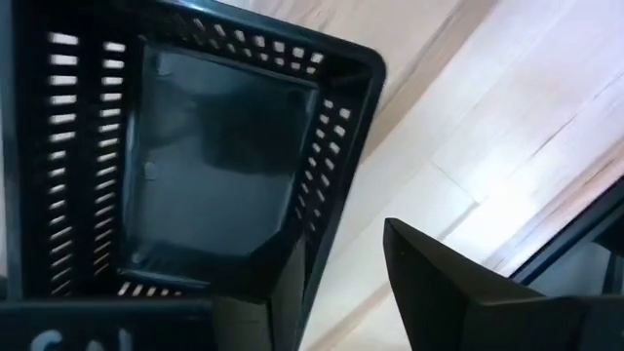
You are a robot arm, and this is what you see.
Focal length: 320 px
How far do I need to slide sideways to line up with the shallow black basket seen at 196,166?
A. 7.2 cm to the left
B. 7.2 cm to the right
A.
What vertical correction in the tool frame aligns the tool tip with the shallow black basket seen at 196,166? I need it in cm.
0.5 cm up.
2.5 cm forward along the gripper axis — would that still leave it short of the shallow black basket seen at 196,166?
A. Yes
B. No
A.
